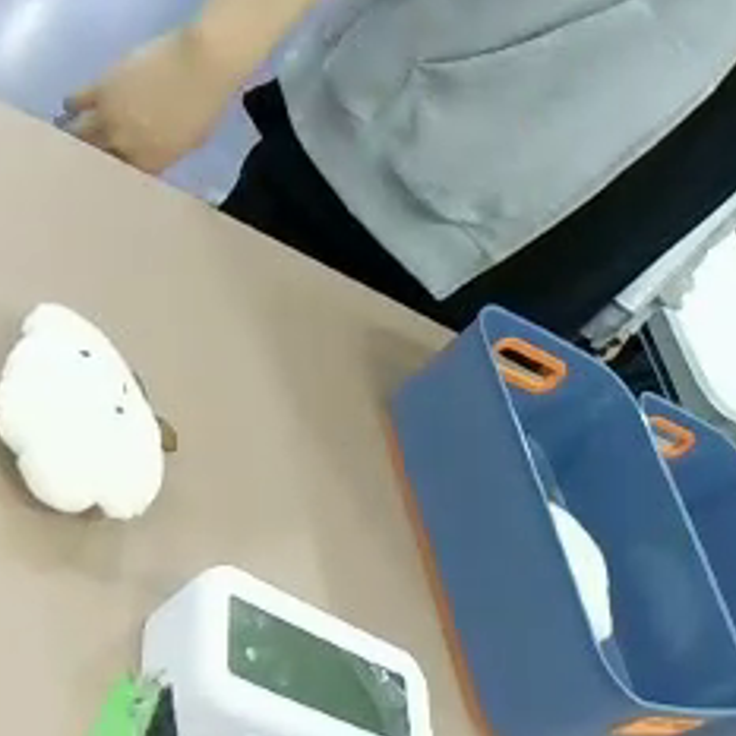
Operator: For my lab report, what is the width of the white toy located at (74, 415)?
Robot: Approximately 9.0 cm.
Operator: I want to know how far the white toy located at (74, 415) is from the camera.
Robot: Approximately 46.3 cm.
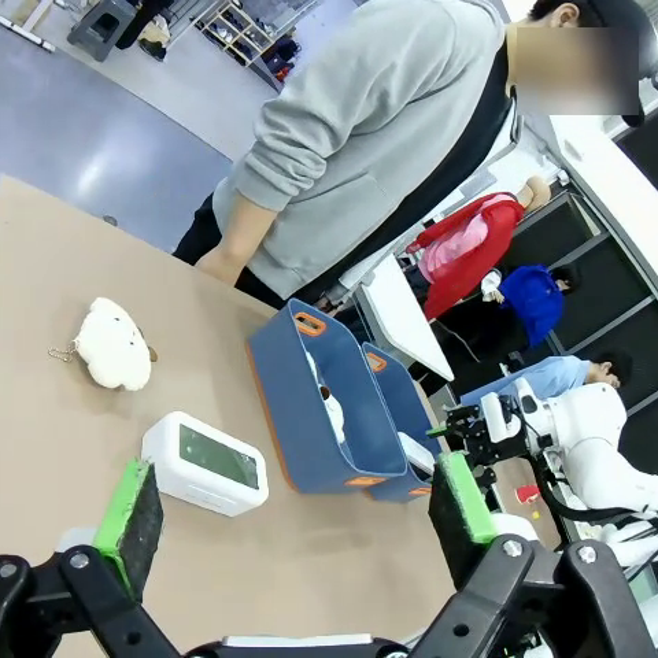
Operator: For my lab report, what is the width of the cream plush toy located at (111, 346)?
Robot: Approximately 9.0 cm.
Operator: I want to know how far the cream plush toy located at (111, 346) is from the camera.
Robot: Approximately 46.3 cm.
